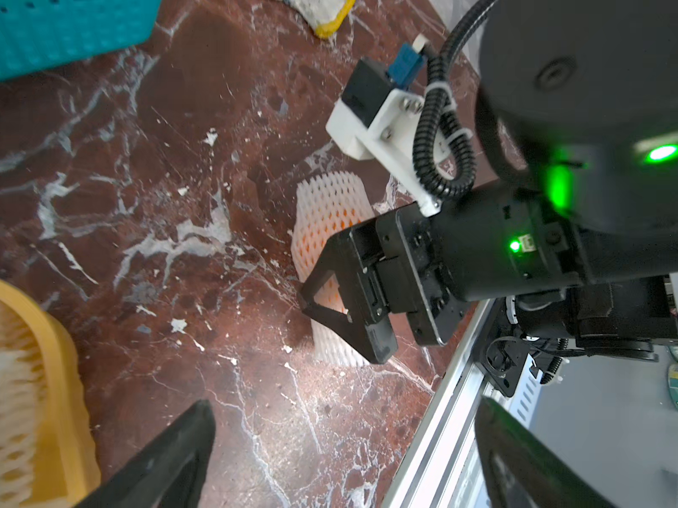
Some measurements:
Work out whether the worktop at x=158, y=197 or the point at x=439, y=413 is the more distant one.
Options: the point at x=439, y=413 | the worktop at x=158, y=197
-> the point at x=439, y=413
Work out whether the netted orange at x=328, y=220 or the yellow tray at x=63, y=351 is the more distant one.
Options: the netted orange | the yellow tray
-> the netted orange
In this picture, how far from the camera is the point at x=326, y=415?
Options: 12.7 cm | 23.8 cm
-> 23.8 cm
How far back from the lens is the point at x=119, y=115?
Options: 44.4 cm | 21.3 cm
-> 21.3 cm
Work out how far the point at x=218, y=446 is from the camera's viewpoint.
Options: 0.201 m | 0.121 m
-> 0.201 m
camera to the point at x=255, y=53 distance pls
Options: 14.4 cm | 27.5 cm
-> 27.5 cm
